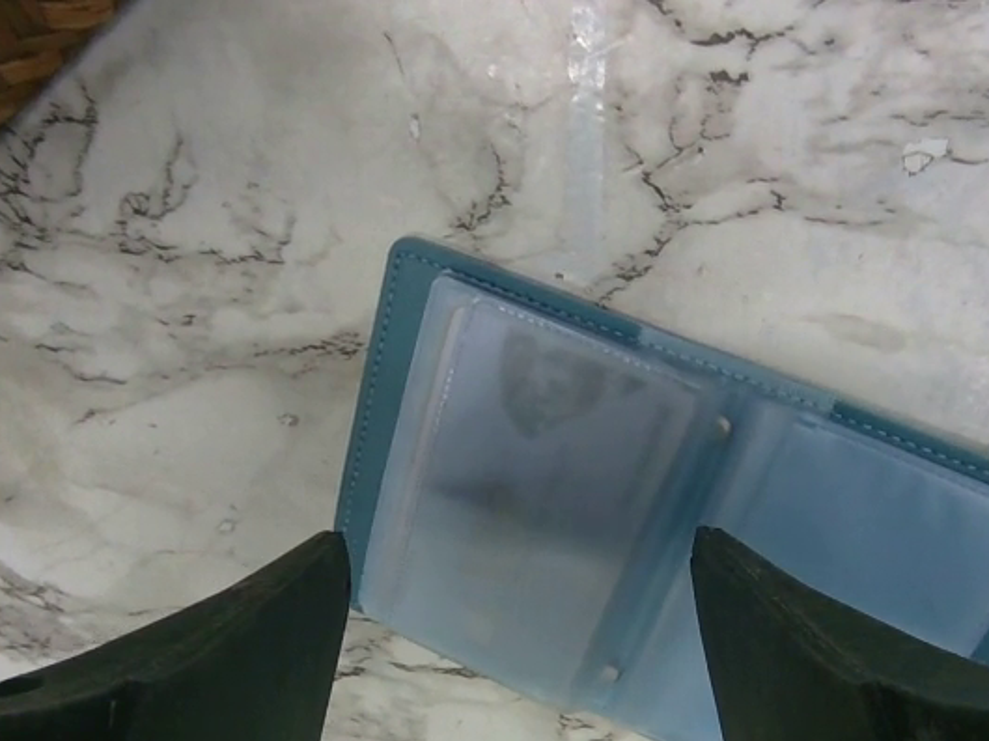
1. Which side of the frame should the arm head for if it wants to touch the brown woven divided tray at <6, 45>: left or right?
left
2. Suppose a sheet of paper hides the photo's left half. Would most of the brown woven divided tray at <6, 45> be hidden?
yes
